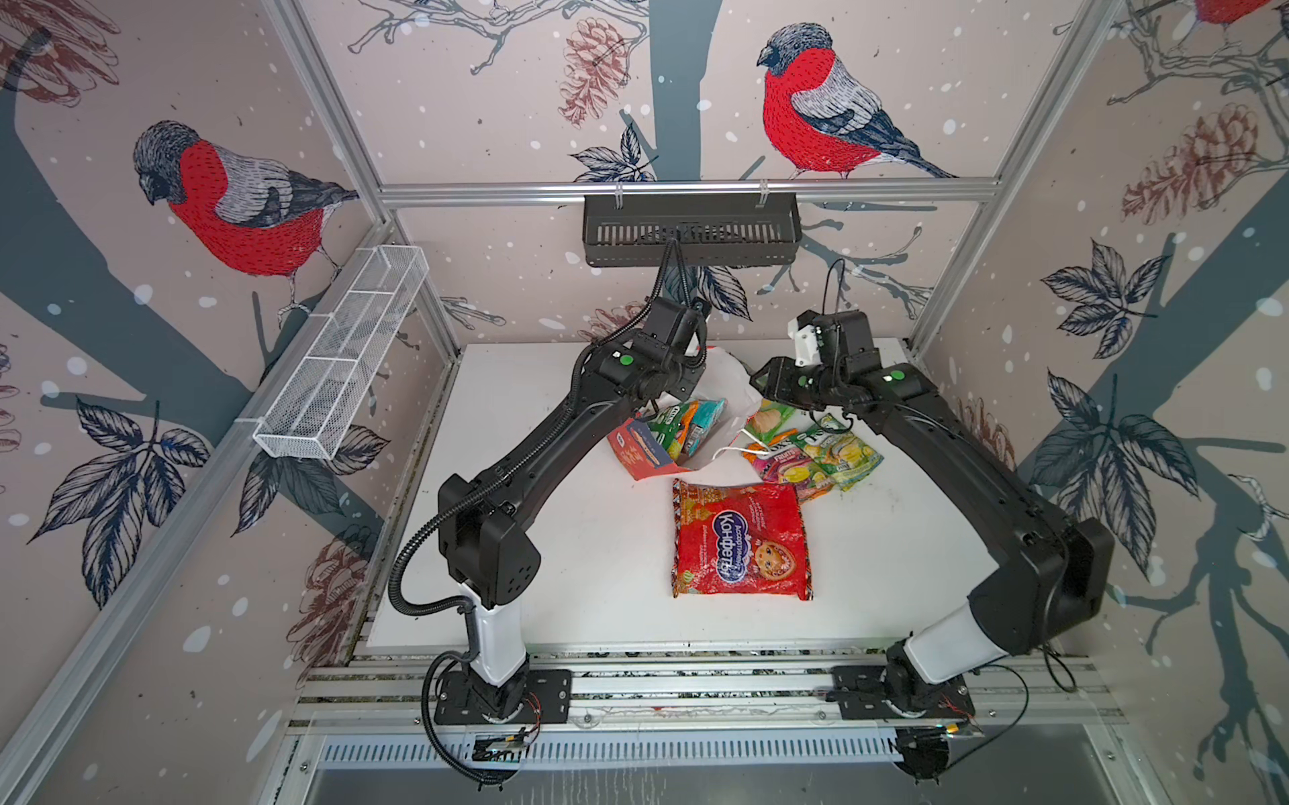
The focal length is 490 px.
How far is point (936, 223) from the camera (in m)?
1.008
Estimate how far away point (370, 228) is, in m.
0.953
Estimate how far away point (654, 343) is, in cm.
61.3
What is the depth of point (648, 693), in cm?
76.3
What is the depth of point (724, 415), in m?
0.948
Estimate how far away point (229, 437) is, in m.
0.622
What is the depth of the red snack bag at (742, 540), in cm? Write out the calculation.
Real span ≈ 23.4 cm
Opposite edges: (675, 538), (808, 542)
Apparent span = √((808 − 675)² + (542 − 538)²) = 133 px
Depth = focal length × real span ÷ apparent span = 490 × 23.4 ÷ 133 = 86.2 cm
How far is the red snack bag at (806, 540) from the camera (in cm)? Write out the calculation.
Real span ≈ 20.4 cm
Opposite edges: (797, 483), (815, 598)
Apparent span = √((815 − 797)² + (598 − 483)²) = 116 px
Depth = focal length × real span ÷ apparent span = 490 × 20.4 ÷ 116 = 86.2 cm
